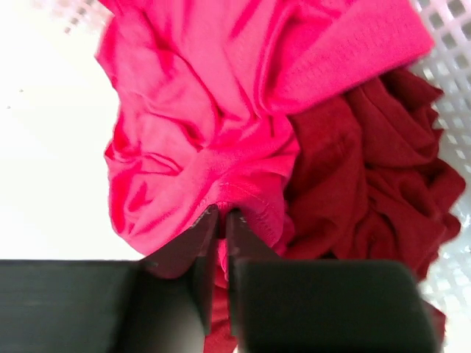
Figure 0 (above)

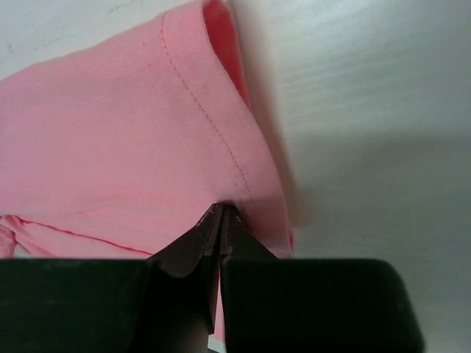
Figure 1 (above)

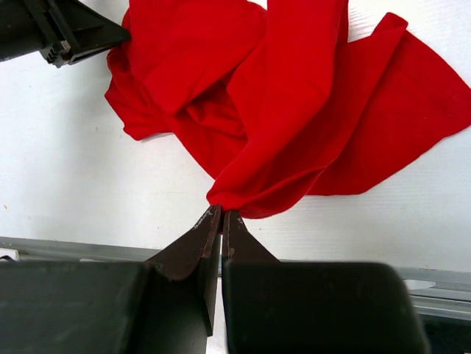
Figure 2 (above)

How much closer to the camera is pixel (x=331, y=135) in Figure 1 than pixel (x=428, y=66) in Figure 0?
3.5 cm
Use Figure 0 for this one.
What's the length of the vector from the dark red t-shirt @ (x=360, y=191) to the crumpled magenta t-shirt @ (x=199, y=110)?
10.1 cm
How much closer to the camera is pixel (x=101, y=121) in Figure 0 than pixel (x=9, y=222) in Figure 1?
6.4 cm
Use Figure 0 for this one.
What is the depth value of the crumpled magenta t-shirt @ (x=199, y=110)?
17.2 cm
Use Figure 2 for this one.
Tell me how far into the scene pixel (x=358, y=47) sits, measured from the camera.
28.5 cm
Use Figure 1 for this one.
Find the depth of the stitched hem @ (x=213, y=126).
12.2 cm
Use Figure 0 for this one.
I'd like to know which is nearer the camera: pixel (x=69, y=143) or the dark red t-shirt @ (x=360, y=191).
the dark red t-shirt @ (x=360, y=191)
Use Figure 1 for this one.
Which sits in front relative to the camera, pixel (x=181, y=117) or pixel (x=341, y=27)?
pixel (x=341, y=27)
